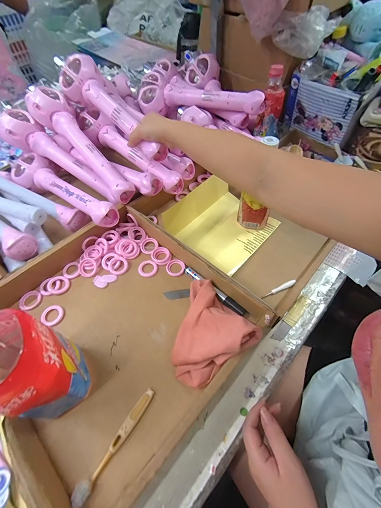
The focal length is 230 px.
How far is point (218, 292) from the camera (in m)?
0.416
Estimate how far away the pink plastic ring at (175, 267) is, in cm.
46.0
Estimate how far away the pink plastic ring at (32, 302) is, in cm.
42.9
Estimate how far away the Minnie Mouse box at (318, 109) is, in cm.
60.1
